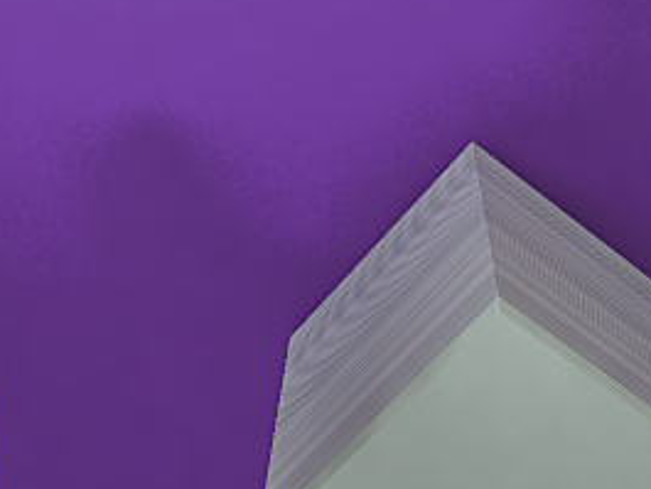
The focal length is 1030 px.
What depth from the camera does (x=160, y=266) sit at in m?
0.177

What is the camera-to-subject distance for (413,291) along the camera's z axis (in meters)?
0.144

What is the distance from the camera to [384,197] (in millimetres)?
168

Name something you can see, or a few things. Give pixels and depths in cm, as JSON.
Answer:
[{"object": "block", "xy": [504, 428], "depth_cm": 12.9}]

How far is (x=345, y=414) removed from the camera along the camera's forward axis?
0.139 meters

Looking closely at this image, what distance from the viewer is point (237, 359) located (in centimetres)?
18.5

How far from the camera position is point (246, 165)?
0.167m

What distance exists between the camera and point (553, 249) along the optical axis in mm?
148
